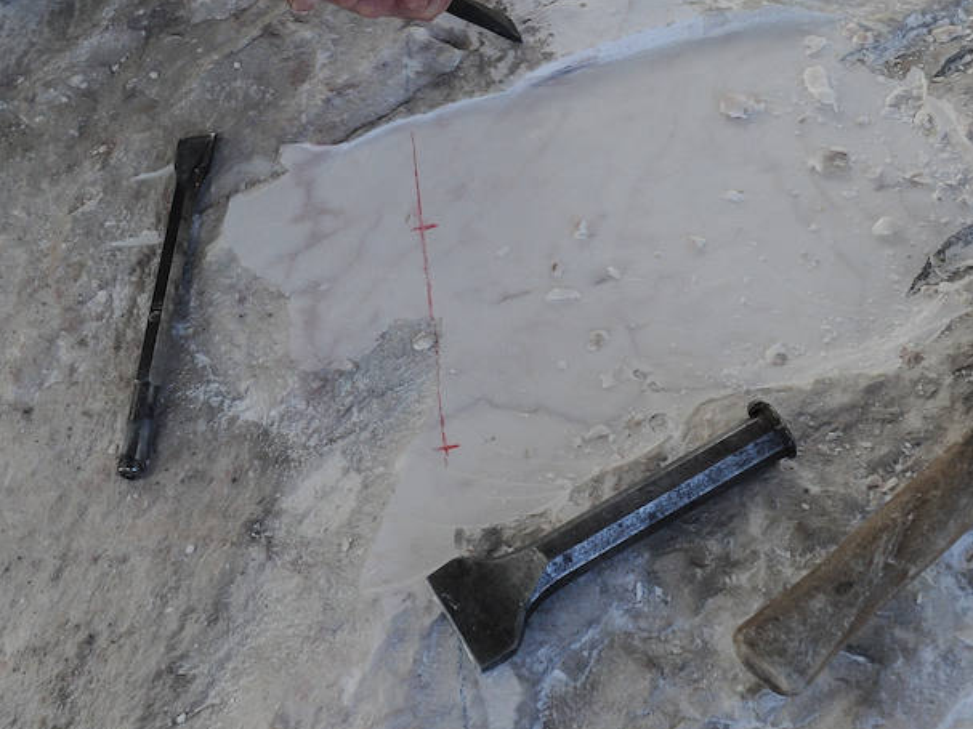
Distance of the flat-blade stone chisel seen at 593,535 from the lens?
106.2cm.
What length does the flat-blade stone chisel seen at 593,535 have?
21.0cm.
